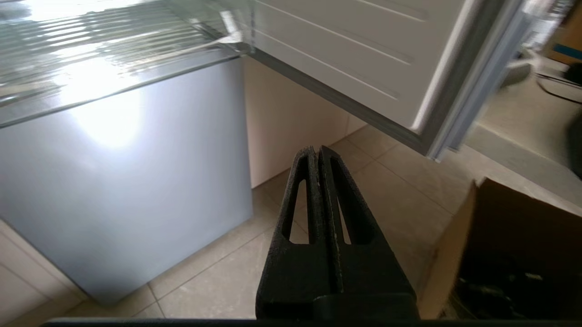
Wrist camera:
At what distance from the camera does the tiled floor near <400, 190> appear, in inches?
I'd estimate 55.7 inches.
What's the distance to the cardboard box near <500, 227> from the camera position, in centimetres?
About 102.0 centimetres from the camera.
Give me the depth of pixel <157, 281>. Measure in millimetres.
About 1086 millimetres.
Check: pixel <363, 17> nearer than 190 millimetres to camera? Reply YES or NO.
NO
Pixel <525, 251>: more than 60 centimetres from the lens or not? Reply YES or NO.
YES
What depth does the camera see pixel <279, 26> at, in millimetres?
Roughly 533 millimetres from the viewpoint.
